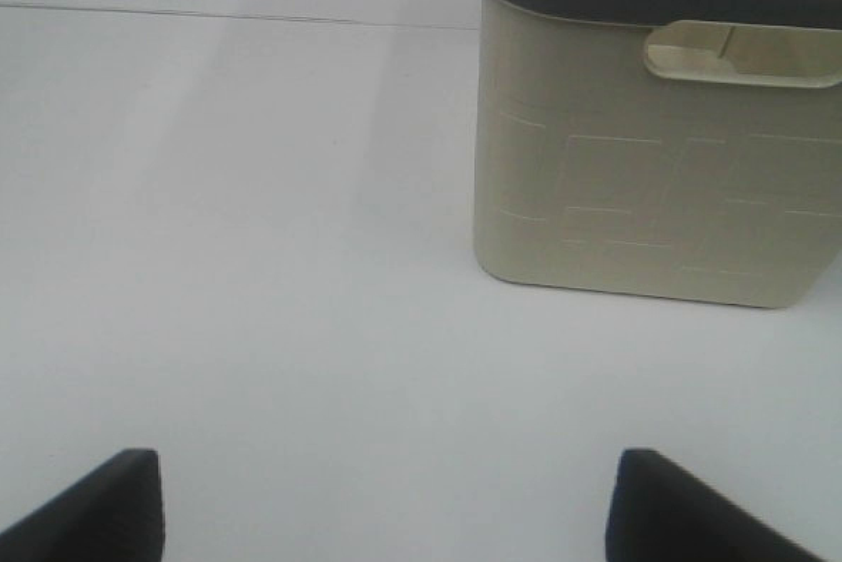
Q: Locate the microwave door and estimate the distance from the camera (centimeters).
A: not visible
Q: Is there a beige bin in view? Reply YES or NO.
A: YES
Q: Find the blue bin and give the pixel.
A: no blue bin in view
